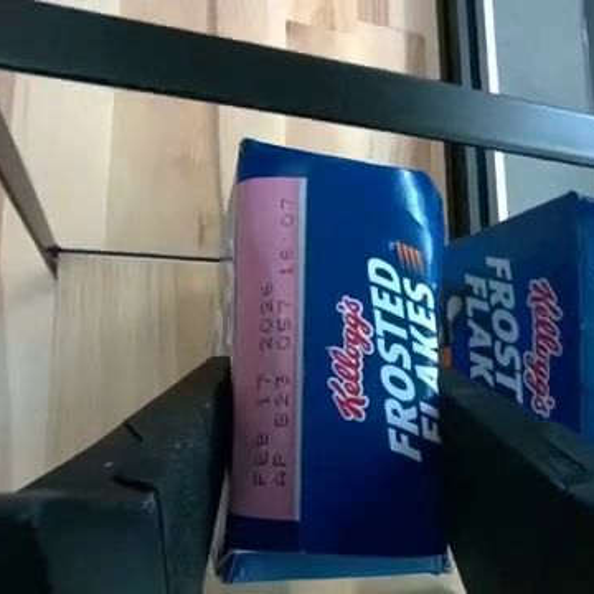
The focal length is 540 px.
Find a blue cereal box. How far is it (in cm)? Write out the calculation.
Pixel: (335, 248)
Opposite edges: (231, 361), (438, 361)
Size in pixels = 438 - 231 = 207 px
Real size: about 3.6 cm
Depth = focal length * real size / size in pixels = 540 * 3.6 / 207 = 9.4 cm
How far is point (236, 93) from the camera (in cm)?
8.3
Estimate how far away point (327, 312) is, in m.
0.09
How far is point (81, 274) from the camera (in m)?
0.20
